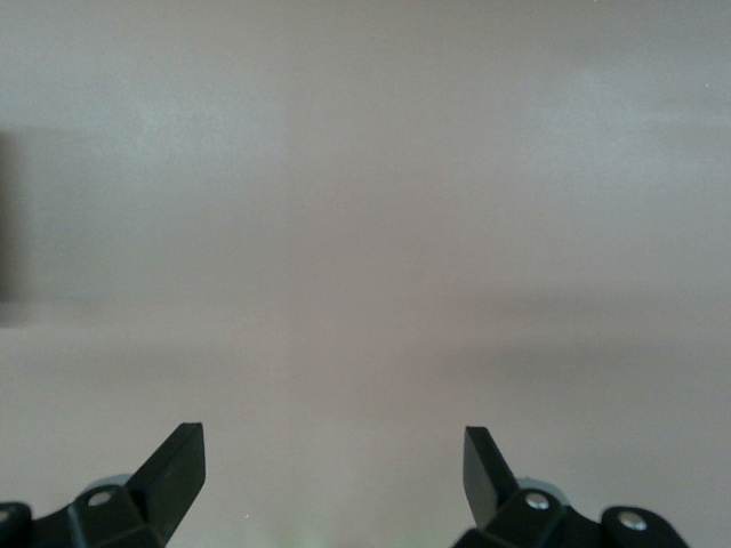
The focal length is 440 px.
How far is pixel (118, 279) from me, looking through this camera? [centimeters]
Estimated at 57.0 centimeters.
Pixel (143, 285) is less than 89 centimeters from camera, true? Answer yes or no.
Yes.
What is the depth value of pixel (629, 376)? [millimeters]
The depth is 595 millimeters.
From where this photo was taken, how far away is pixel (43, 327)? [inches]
Depth: 22.8 inches.
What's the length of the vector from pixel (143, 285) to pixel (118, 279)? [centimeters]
It comes to 3.3 centimeters.
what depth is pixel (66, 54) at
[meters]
About 0.524 meters from the camera.
